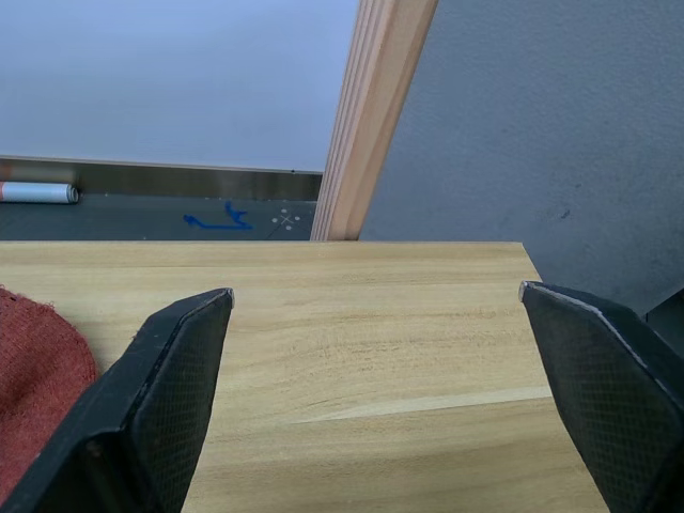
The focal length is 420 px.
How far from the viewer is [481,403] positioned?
20.0 cm

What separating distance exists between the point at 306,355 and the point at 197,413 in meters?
0.129

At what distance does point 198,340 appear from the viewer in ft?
0.264

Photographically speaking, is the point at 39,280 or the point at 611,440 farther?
the point at 39,280

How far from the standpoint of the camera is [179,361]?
0.235 ft

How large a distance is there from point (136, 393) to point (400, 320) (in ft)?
0.573

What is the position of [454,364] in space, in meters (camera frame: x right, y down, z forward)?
(0.056, 0.055, 0.212)

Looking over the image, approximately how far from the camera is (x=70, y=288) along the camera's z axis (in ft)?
0.693

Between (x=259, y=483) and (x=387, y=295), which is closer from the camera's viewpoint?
(x=259, y=483)

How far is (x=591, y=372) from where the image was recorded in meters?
0.076

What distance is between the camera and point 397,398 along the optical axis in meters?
0.197

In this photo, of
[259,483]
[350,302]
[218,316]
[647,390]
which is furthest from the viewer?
[350,302]

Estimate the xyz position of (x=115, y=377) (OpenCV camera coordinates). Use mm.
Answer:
(-35, 19, 63)

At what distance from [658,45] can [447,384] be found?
1.755 ft

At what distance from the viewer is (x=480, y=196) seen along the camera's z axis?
0.653m

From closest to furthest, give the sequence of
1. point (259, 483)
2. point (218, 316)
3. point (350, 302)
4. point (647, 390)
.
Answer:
point (647, 390)
point (218, 316)
point (259, 483)
point (350, 302)

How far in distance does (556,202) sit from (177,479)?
0.761m

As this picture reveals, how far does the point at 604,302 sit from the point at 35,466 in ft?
0.316

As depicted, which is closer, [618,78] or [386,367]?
[386,367]

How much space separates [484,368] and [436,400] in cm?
3.3

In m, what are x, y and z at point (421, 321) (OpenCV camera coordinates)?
(0.042, 0.035, 0.226)

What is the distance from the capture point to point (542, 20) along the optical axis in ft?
1.450

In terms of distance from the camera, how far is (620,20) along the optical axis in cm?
46.4
